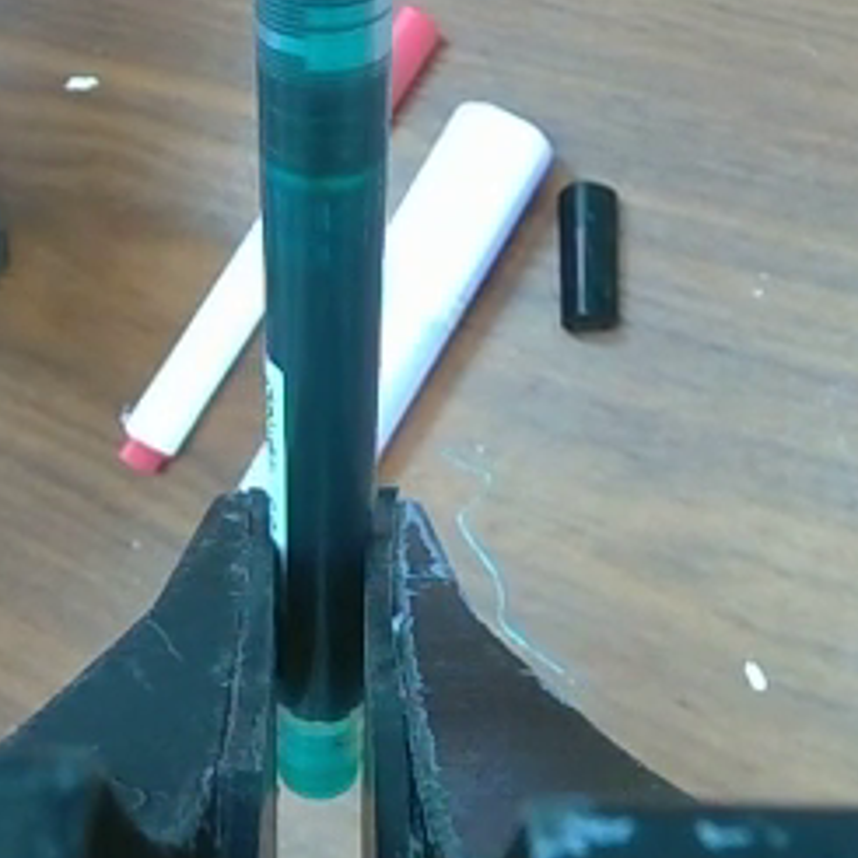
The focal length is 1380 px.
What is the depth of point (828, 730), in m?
0.263
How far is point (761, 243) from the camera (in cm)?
28.7
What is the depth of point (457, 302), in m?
0.292
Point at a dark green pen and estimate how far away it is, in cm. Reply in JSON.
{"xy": [323, 169], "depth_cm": 10.0}
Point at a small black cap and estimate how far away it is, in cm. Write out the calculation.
Position in the image: (586, 253)
Endpoints: (588, 180), (588, 334)
Size in the image = 334 − 180 = 154 px
True size ≈ 3.3 cm
Depth = focal length × true size / size in the image = 1380 × 3.3 / 154 = 29.6 cm
